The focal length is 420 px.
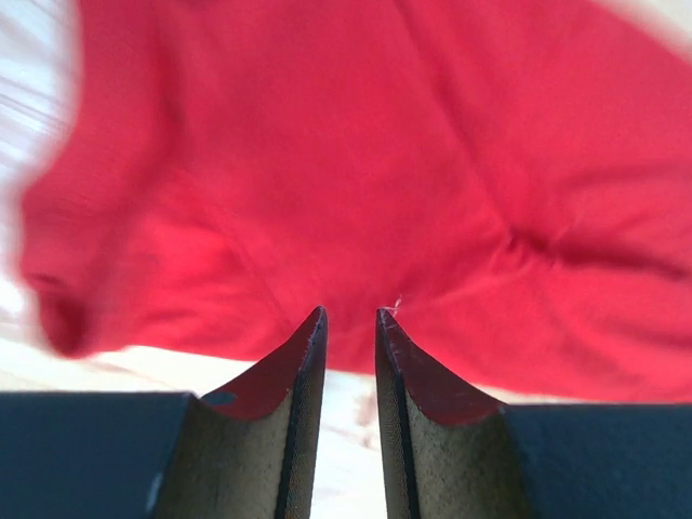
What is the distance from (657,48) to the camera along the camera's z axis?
8.81 inches

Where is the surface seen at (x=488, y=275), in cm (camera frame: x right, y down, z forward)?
(8.2, 0.8, 25.7)

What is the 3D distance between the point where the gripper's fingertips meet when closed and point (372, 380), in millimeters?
132

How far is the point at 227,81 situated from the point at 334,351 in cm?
15.5

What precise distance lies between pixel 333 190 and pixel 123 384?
5.99 inches

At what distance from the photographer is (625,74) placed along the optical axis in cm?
22.5

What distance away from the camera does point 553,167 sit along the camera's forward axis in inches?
9.34

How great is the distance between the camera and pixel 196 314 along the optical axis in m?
0.217

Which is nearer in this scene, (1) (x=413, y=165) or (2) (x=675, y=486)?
(2) (x=675, y=486)

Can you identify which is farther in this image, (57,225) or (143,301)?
(143,301)

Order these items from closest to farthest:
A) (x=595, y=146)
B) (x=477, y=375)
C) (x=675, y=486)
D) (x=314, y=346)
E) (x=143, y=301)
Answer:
(x=675, y=486), (x=314, y=346), (x=143, y=301), (x=595, y=146), (x=477, y=375)

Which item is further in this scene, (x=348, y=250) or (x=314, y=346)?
(x=348, y=250)

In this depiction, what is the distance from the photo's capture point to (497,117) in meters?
0.216

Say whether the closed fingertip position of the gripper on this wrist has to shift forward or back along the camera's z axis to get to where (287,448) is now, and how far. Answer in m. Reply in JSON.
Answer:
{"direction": "back", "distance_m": 0.088}

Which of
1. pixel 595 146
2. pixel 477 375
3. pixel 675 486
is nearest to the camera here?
pixel 675 486

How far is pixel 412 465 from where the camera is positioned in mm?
61

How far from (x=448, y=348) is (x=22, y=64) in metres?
0.254

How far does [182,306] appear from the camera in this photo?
0.213 metres

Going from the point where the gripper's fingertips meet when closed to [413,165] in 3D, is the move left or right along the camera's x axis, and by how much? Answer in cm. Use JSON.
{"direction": "right", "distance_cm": 3.2}

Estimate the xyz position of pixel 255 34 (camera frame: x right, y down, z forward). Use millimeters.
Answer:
(-40, -94, 172)

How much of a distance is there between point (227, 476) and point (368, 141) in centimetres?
18.0

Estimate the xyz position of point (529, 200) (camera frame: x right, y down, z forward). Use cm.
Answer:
(10.2, -3.6, 24.3)

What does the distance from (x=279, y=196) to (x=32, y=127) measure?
101 mm

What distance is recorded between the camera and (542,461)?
0.030 meters

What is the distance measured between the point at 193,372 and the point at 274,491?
0.189 m

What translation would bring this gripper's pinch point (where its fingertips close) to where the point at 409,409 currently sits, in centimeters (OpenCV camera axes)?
(1.1, 0.4, -7.9)

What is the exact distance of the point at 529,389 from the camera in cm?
31.4
